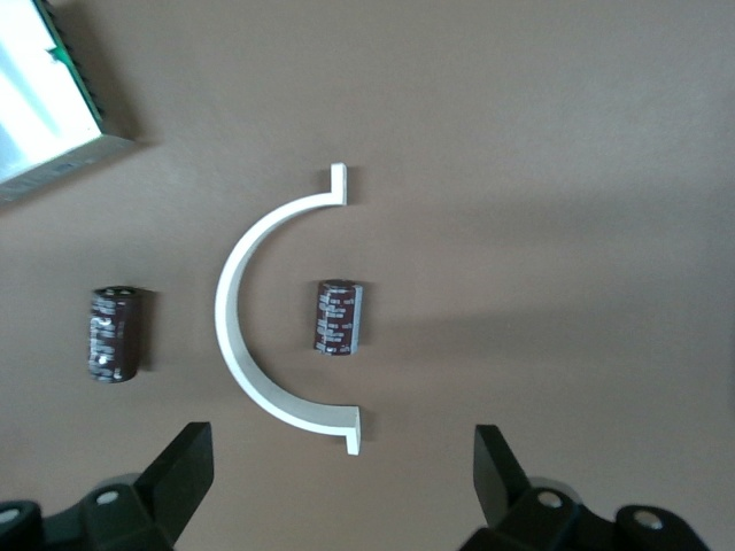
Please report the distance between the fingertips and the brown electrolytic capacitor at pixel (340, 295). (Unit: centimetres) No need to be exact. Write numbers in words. thirteen centimetres
